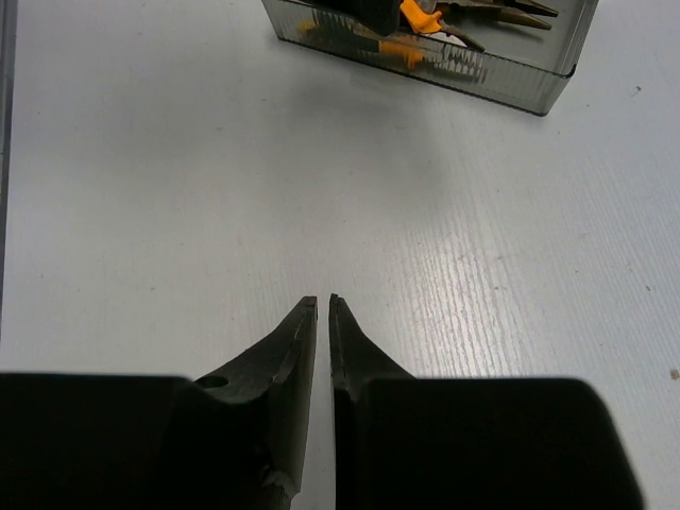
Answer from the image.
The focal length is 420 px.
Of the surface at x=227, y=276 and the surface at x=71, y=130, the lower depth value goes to the surface at x=227, y=276.
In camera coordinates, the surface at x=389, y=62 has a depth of 334 mm.
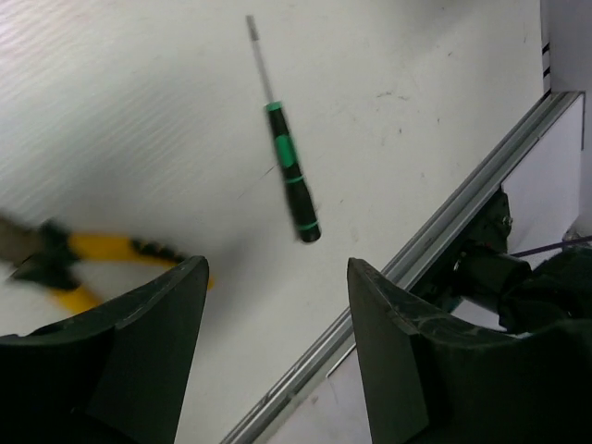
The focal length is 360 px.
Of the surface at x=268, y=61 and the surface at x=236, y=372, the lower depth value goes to the surface at x=268, y=61.
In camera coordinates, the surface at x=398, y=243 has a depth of 346 mm.
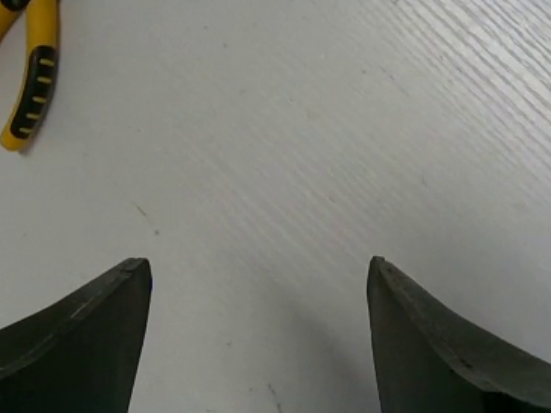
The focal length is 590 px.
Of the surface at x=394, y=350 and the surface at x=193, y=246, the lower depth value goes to the surface at x=394, y=350.
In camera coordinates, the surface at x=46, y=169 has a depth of 323 mm.
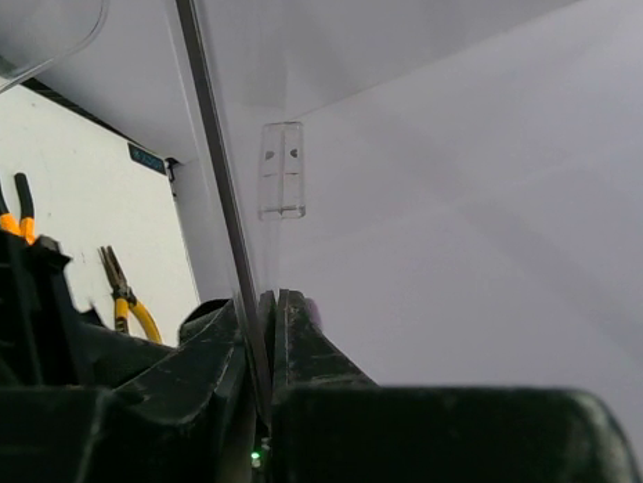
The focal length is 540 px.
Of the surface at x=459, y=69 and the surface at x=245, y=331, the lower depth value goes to the surface at x=245, y=331.
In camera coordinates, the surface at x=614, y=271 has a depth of 813 mm.
